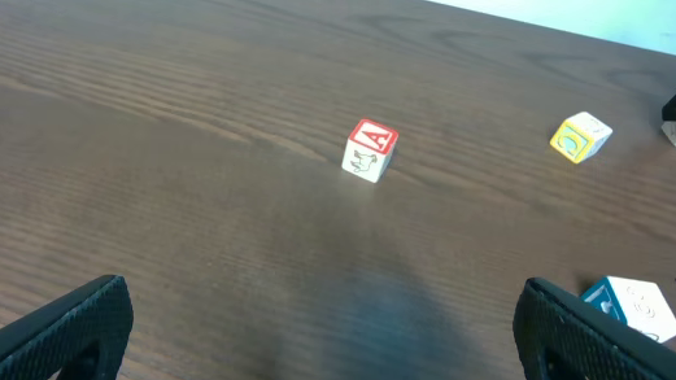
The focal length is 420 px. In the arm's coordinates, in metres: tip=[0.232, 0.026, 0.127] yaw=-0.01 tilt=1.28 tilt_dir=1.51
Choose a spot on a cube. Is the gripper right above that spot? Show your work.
Cube: pixel (626, 298)
Going straight down, the gripper lands: below the picture
Gap right in the picture ≈ 0.196 m
Gap up in the picture ≈ 0.071 m
Picture right, in the arm's axes = (cos(yaw), sin(yaw)) = (cos(-0.01), sin(-0.01)) = (1.000, -0.010)
Picture up, in the arm's axes = (-sin(yaw), cos(yaw)) = (0.010, 1.000)
Move = gap right × picture right + gap up × picture up = 0.196 × (1.000, -0.010) + 0.071 × (0.010, 1.000) = (0.197, 0.069) m
Goal = tip + move = (0.232, 0.026) + (0.197, 0.069) = (0.429, 0.095) m
Distance to move = √(0.197² + 0.069²) = 0.209 m
Lined up (within 0.02 m)? 0.209 ≥ 0.02, so no
